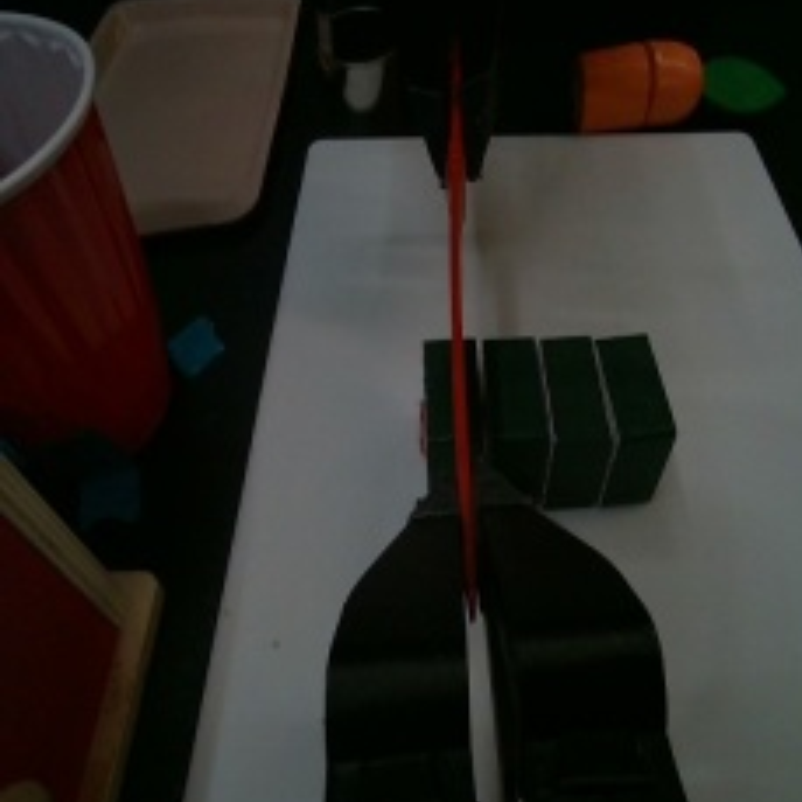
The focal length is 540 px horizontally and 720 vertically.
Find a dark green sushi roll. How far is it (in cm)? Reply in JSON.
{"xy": [541, 425], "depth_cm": 16.3}
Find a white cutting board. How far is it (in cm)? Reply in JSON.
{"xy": [698, 663], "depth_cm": 16.5}
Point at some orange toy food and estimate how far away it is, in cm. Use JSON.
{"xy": [642, 82], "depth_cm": 27.8}
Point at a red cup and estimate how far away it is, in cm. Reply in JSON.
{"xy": [54, 243], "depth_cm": 14.9}
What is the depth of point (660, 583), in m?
0.178
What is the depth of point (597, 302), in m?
0.239
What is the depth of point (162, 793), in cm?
15.0
